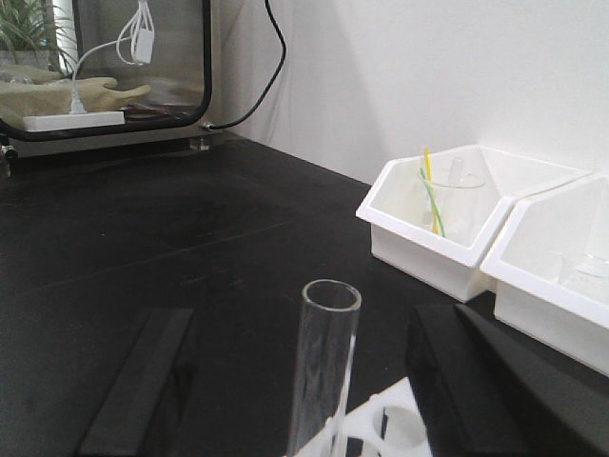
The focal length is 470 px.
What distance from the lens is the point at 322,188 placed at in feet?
2.67

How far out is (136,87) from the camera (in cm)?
88.9

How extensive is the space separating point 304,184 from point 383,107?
0.19 metres

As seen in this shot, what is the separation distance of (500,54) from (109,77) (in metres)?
0.67

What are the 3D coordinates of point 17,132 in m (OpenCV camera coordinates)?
(-0.450, -0.128, 0.743)

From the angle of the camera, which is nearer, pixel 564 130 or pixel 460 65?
pixel 564 130

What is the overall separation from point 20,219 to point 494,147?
0.64 meters

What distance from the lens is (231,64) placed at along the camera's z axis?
3.609 feet

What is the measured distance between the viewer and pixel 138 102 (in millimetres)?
899

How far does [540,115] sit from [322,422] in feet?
1.87

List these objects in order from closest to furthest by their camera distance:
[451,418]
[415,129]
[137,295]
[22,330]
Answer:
[451,418]
[22,330]
[137,295]
[415,129]

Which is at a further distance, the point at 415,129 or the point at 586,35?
the point at 415,129

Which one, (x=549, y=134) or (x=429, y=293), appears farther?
(x=549, y=134)

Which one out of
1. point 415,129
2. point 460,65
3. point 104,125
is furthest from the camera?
point 104,125

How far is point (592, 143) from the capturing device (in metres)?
0.56

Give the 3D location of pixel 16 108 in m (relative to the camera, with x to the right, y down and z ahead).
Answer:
(-0.517, -0.191, 0.851)

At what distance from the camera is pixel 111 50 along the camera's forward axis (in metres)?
0.85

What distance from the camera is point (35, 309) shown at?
43.3 centimetres

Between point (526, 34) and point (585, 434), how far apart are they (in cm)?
63.6

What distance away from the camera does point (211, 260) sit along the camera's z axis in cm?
54.3

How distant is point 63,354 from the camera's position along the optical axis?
379 millimetres

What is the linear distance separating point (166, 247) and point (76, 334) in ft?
0.59

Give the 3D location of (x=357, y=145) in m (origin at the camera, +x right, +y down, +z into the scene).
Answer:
(0.096, -0.125, 0.851)
